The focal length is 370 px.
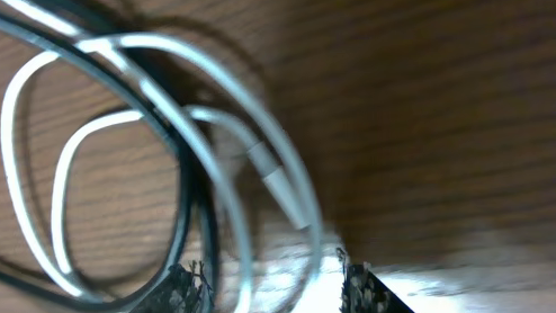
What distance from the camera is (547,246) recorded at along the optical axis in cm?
9.0

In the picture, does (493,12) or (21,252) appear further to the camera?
(21,252)

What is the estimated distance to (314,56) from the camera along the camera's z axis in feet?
0.305

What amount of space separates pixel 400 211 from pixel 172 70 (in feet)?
0.240

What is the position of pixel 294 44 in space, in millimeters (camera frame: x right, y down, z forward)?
(4, -28, 94)

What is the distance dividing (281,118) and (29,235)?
0.108m

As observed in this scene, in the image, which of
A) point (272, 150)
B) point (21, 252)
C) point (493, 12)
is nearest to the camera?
point (493, 12)

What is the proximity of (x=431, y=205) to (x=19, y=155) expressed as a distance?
136 millimetres

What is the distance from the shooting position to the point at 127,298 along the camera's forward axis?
0.127 m

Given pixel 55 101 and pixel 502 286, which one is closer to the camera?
pixel 502 286

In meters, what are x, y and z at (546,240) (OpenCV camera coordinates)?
(0.065, 0.020, 0.090)

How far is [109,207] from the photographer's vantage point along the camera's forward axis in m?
0.121

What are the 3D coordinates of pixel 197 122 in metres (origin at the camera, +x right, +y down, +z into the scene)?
(-0.023, -0.010, 0.105)

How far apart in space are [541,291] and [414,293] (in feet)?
0.098

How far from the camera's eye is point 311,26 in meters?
0.092

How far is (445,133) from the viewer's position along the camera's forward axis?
90 mm

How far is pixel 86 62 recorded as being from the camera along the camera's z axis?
10.3cm

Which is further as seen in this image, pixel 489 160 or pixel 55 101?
pixel 55 101

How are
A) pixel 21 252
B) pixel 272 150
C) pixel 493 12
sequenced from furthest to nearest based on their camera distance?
pixel 21 252
pixel 272 150
pixel 493 12

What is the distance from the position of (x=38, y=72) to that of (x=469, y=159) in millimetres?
129

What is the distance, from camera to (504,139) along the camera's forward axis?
8.7cm

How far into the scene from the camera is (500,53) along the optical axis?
3.28 inches
